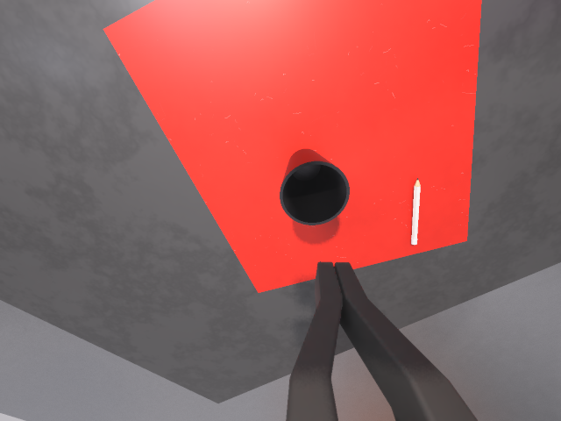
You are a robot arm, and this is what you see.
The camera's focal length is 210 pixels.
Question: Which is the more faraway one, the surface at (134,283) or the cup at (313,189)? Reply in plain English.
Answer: The surface at (134,283) sits farther back.

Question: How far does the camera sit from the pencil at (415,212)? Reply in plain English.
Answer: Somewhere near 32.1 cm.

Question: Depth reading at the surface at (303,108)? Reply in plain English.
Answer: It's roughly 26.3 cm from the lens.

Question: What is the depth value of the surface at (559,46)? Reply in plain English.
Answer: I'd estimate 23.3 cm.

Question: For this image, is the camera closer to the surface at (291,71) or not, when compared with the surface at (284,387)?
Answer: yes

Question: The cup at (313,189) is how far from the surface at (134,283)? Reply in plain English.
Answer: Just about 39.5 cm.

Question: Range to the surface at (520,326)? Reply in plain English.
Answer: Estimated at 158.0 cm.

